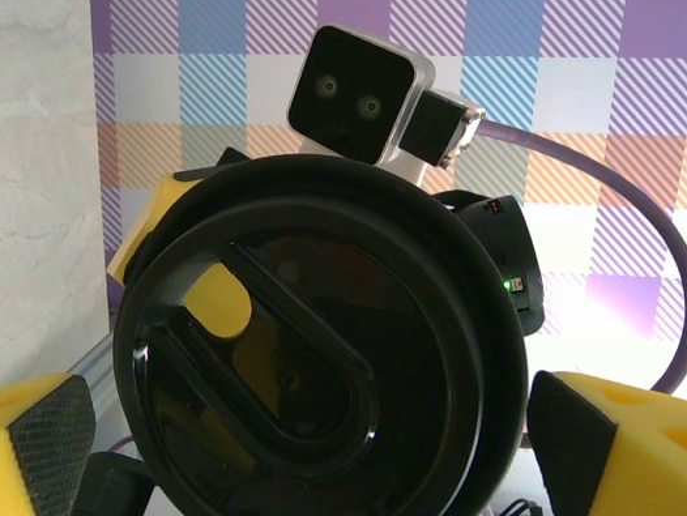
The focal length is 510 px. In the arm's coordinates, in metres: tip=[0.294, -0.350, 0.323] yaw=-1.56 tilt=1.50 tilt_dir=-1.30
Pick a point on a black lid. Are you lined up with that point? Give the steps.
Black lid: at (312, 320)
Going straight down, the gripper lands at: (309, 398)
Error right in the image ≈ 0.014 m
Error up in the image ≈ 0.009 m
Image right, in the arm's axes = (cos(yaw), sin(yaw)) = (cos(-1.56), sin(-1.56)) = (0.011, -1.000)
Image up, in the arm's axes = (-sin(yaw), cos(yaw)) = (1.000, 0.011)
Move = error right · image right + error up · image up = 0.014 · (0.011, -1.000) + 0.009 · (1.000, 0.011) = (0.009, -0.014) m
New position = tip + move = (0.294, -0.350) + (0.009, -0.014) = (0.303, -0.364) m
Distance to move = √(0.009² + (-0.014)²) = 0.017 m
Lined up (within 0.02 m)? 0.017 < 0.02, so yes
